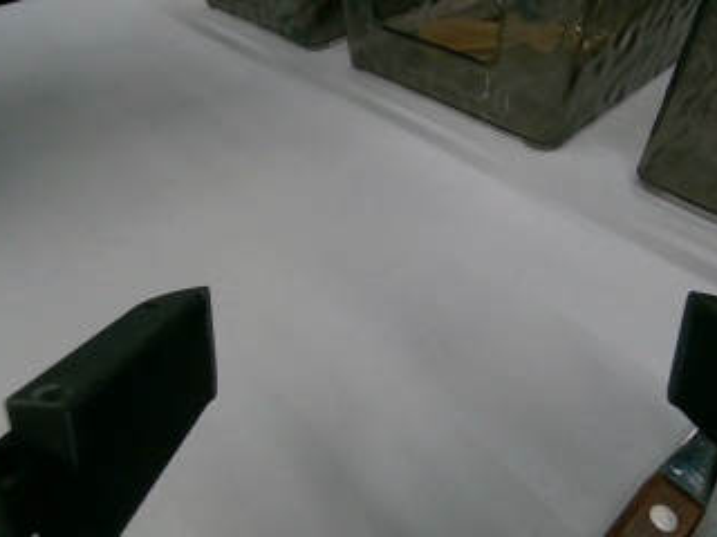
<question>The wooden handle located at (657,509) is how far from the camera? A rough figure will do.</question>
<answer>11 centimeters.</answer>
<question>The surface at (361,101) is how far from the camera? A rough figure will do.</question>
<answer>27 centimeters.</answer>
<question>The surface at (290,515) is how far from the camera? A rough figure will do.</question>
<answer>13 centimeters.</answer>
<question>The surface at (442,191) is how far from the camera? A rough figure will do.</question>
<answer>21 centimeters.</answer>
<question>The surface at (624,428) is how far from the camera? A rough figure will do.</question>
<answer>13 centimeters.</answer>
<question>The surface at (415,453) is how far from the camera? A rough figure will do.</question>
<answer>14 centimeters.</answer>
